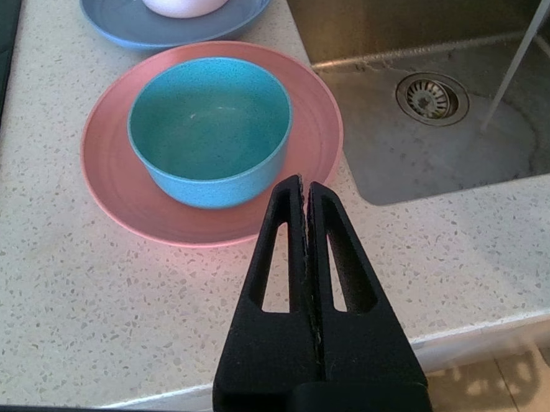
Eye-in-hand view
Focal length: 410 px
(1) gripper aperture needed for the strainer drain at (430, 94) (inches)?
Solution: About 4.4 inches
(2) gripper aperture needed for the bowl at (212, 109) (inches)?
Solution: About 4.0 inches
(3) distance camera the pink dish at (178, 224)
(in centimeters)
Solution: About 27.0 centimeters
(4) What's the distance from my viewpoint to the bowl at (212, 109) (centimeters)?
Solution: About 31.9 centimeters
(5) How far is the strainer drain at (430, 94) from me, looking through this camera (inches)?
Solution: About 25.4 inches
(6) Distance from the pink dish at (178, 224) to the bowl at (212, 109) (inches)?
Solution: About 4.0 inches
